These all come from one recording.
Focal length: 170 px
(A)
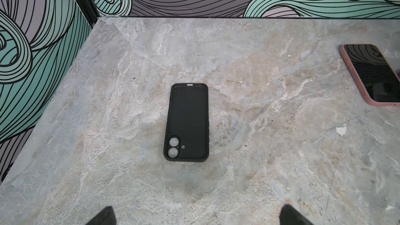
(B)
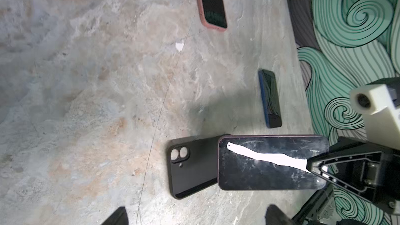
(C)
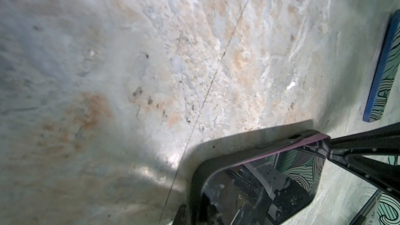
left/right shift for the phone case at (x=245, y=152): right by 1.3 inches
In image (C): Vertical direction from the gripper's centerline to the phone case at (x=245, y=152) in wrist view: up
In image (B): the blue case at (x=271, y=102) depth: 17.8 inches
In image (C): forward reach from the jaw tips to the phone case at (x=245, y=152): 1.1 inches
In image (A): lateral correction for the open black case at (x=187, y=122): left by 0.5 inches
